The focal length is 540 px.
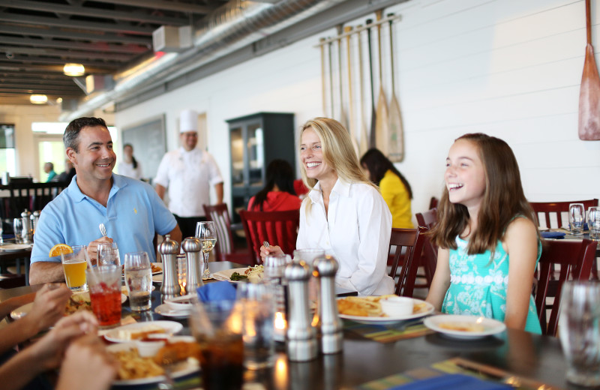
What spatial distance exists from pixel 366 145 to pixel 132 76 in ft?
16.2

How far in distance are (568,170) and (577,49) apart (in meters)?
0.86

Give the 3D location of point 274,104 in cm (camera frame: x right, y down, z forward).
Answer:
(-35, -124, 736)

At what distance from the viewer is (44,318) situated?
1.32m

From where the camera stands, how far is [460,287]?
179cm

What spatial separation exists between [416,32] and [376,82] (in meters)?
0.69

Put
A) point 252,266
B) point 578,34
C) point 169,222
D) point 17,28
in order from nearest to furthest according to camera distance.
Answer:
point 252,266, point 169,222, point 578,34, point 17,28

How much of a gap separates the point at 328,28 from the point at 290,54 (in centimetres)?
93

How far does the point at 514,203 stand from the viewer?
1.70 metres

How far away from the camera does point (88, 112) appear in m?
13.5

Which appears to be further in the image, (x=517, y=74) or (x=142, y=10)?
(x=142, y=10)

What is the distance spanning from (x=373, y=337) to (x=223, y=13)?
5.56m

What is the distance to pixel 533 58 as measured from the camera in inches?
159

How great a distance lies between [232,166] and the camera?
7.70 m

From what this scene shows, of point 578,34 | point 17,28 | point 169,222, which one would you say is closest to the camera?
point 169,222

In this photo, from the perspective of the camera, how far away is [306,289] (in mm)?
1056

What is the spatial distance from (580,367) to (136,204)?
2193mm

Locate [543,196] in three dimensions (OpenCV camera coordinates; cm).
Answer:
(187, 1, 413)

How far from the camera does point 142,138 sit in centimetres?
1226

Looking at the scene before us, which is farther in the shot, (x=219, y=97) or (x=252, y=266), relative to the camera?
(x=219, y=97)

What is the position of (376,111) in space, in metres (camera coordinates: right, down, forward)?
(0.78, -0.86, 5.51)

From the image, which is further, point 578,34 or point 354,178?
point 578,34

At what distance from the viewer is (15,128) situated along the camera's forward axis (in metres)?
14.9
